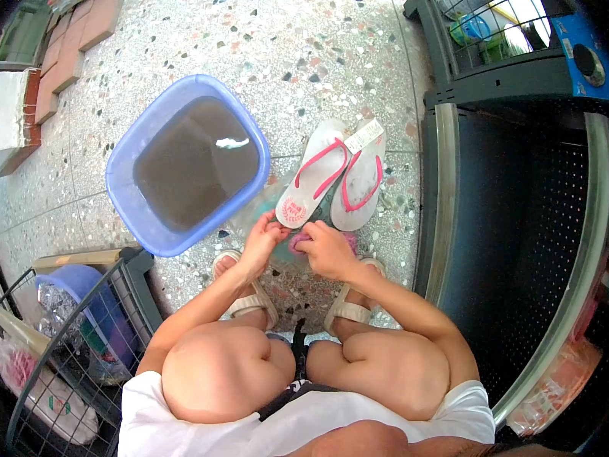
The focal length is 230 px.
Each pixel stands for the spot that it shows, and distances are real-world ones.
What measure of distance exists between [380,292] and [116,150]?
23.69 inches

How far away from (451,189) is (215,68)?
1.929 ft

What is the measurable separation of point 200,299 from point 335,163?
36.9cm

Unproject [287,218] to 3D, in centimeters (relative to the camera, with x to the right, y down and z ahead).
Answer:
(-3.4, -2.1, 46.7)

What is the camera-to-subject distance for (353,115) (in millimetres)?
484

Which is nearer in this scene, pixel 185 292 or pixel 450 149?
pixel 450 149

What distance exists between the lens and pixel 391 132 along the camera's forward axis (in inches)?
19.59

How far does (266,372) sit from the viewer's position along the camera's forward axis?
0.779 feet

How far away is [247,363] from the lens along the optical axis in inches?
8.87

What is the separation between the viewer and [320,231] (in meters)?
0.428

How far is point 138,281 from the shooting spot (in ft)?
1.554

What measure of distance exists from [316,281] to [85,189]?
0.784 metres

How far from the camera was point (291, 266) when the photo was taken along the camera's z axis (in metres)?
0.580

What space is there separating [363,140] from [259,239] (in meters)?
0.295

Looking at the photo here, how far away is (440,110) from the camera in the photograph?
361mm

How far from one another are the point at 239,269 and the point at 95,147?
0.615 m

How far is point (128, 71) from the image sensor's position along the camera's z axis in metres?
0.407

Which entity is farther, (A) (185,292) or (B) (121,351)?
(A) (185,292)

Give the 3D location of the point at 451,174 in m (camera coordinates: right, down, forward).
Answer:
(0.291, -0.106, 0.387)

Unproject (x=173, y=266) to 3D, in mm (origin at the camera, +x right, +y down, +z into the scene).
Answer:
(-365, 106, 576)
